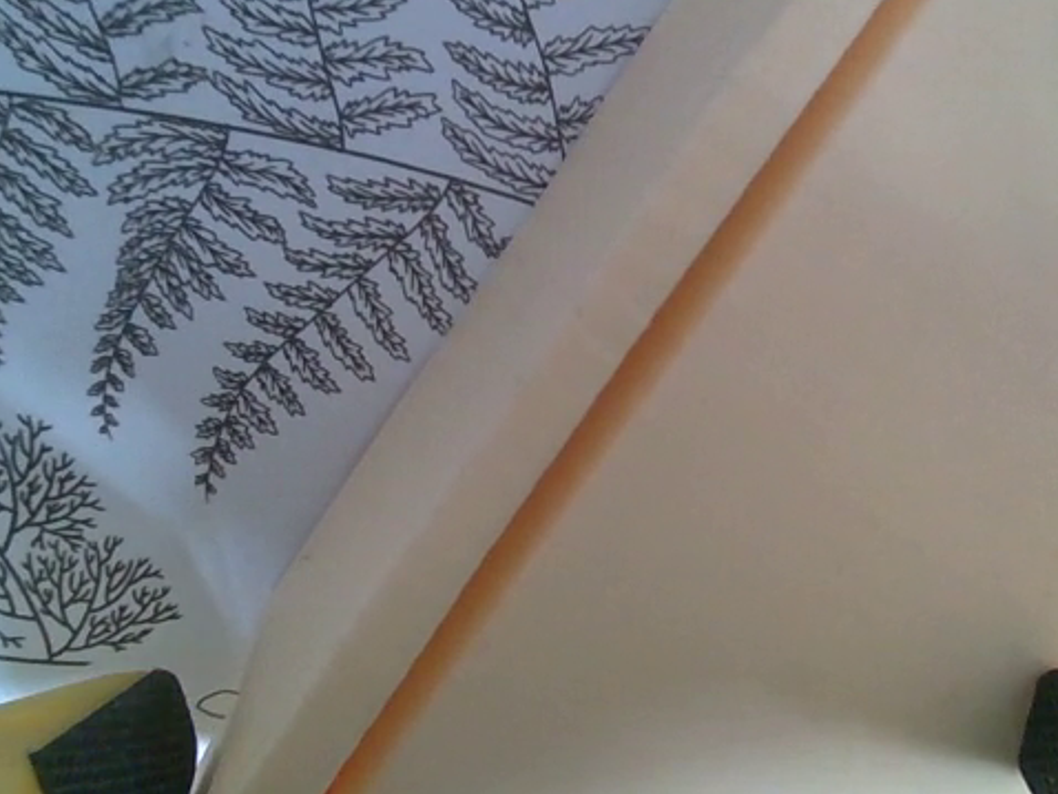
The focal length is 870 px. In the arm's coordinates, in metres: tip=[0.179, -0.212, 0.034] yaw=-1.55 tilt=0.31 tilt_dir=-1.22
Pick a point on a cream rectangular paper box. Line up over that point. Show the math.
Cream rectangular paper box: at (935, 436)
Spot straight below the gripper: (608, 708)
Offset right in the picture ≈ 0.040 m
Offset up in the picture ≈ 0.026 m
Picture right, in the arm's axes = (cos(yaw), sin(yaw)) = (cos(-1.55), sin(-1.55)) = (0.021, -1.000)
Picture up, in the arm's axes = (-sin(yaw), cos(yaw)) = (1.000, 0.021)
Move = offset right * picture right + offset up * picture up = 0.040 * (0.021, -1.000) + 0.026 * (1.000, 0.021) = (0.027, -0.039) m
Target = tip + move = (0.179, -0.212) + (0.027, -0.039) = (0.206, -0.251) m
Length of the move = sqrt(0.027^2 + (-0.039)^2) = 0.047 m
Lined up before the move (within 0.02 m)? 0.047 >= 0.02, so no
